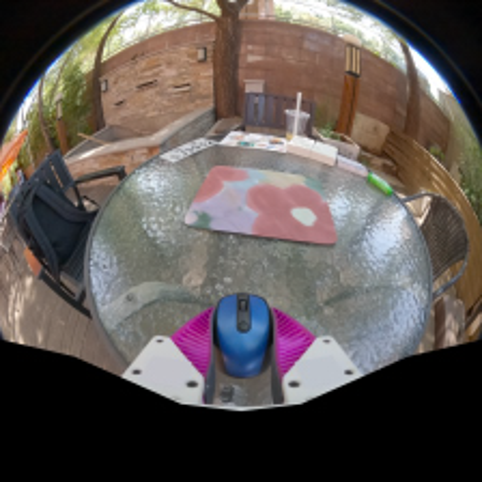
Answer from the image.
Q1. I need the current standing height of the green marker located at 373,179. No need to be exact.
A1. 2 cm

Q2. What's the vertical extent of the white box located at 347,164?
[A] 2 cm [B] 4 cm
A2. [A] 2 cm

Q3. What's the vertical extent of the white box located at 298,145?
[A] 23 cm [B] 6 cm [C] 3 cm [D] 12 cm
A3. [C] 3 cm

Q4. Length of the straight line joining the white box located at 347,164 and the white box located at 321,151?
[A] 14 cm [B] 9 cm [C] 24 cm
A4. [B] 9 cm

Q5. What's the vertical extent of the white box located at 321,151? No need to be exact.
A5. 3 cm

